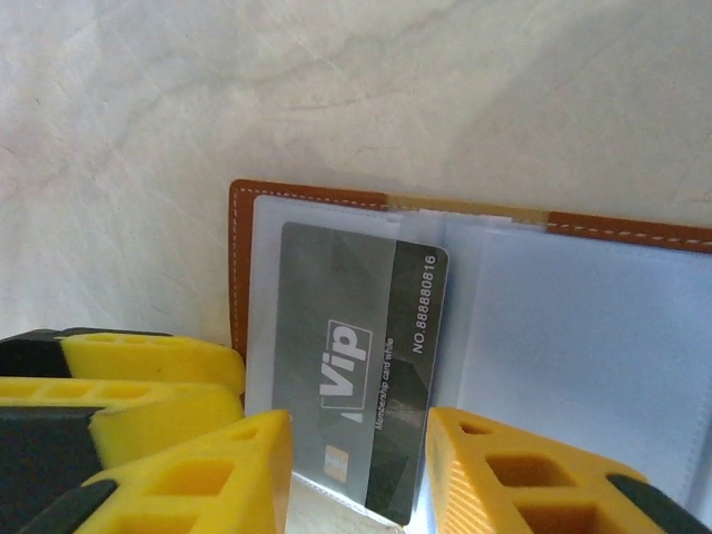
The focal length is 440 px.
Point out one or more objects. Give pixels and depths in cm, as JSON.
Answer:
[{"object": "card", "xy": [357, 355], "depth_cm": 13.2}]

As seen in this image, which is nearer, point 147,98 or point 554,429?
point 554,429

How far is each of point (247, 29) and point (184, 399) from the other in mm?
122

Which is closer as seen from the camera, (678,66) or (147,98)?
(678,66)

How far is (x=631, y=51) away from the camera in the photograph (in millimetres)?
96

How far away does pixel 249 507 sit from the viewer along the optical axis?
61 millimetres

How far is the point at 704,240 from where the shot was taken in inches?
3.64

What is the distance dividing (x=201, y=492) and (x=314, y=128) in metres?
0.108

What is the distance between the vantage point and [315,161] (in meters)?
0.142

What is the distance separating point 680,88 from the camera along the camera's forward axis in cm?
9.3

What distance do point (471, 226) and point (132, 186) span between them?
0.150 m

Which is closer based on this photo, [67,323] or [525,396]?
[525,396]

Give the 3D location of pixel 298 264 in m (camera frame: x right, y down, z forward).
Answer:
(-0.017, -0.001, 0.146)

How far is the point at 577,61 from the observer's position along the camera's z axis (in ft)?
0.333

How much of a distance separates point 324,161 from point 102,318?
5.93 inches

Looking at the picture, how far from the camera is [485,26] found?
11.1cm

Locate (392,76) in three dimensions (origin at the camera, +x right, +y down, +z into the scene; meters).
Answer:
(0.012, -0.055, 0.125)

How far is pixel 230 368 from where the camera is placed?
0.527 feet
